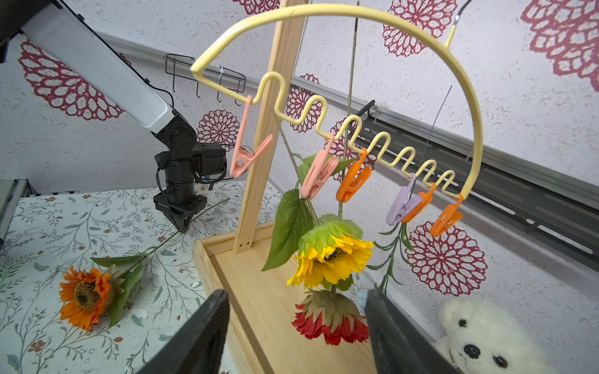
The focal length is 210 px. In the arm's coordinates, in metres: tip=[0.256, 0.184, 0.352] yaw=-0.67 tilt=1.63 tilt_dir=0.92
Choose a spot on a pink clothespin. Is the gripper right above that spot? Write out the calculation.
Pink clothespin: at (319, 173)
Going straight down, the gripper lands: below the picture
Gap right in the picture ≈ 0.027 m
Gap up in the picture ≈ 0.174 m
Picture right, in the arm's axes = (cos(yaw), sin(yaw)) = (cos(-0.67), sin(-0.67)) = (0.784, -0.621)
Picture up, in the arm's axes = (-sin(yaw), cos(yaw)) = (0.621, 0.784)
Move = gap right × picture right + gap up × picture up = 0.027 × (0.784, -0.621) + 0.174 × (0.621, 0.784) = (0.129, 0.120) m
New position = tip + move = (0.256, 0.184) + (0.129, 0.120) = (0.385, 0.304) m
Length of the move = √(0.129² + 0.120²) = 0.176 m
Lined up (within 0.02 m)? 0.176 ≥ 0.02, so no
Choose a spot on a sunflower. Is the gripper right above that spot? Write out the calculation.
Sunflower: at (333, 255)
Going straight down, the gripper lands: below the picture
Gap right in the picture ≈ 0.050 m
Gap up in the picture ≈ 0.097 m
Picture right, in the arm's axes = (cos(yaw), sin(yaw)) = (cos(-0.67), sin(-0.67)) = (0.784, -0.621)
Picture up, in the arm's axes = (-sin(yaw), cos(yaw)) = (0.621, 0.784)
Move = gap right × picture right + gap up × picture up = 0.050 × (0.784, -0.621) + 0.097 × (0.621, 0.784) = (0.099, 0.045) m
New position = tip + move = (0.256, 0.184) + (0.099, 0.045) = (0.355, 0.229) m
Length of the move = √(0.099² + 0.045²) = 0.109 m
Lined up (within 0.02 m)? 0.109 ≥ 0.02, so no
